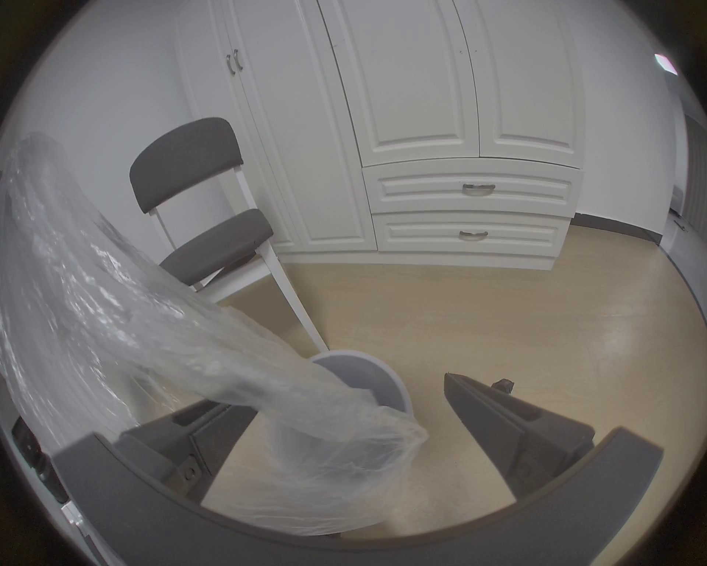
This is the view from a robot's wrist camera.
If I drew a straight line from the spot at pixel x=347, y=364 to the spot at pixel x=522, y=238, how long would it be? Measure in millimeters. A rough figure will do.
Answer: 768
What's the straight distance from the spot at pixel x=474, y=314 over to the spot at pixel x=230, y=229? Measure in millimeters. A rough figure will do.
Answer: 770
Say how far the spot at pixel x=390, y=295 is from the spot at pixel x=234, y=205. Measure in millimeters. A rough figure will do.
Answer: 963
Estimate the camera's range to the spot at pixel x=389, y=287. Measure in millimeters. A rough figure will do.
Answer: 780
